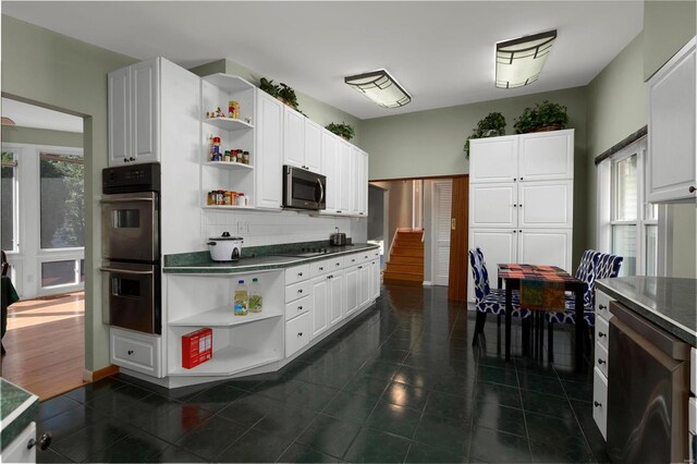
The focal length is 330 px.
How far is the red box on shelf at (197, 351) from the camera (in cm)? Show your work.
Opposite edges: (197, 329), (197, 366)
True size ~ 29.7 cm
Size in pixels = 366 - 329 = 37 px
Distance from the camera = focal length * true size / size in pixels = 330 * 29.7 / 37 = 264.9 cm
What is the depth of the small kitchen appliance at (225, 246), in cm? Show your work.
Opposite edges: (206, 243), (242, 243)
True size ~ 32.0 cm
Size in pixels = 242 - 206 = 36 px
Distance from the camera = focal length * true size / size in pixels = 330 * 32.0 / 36 = 293.3 cm
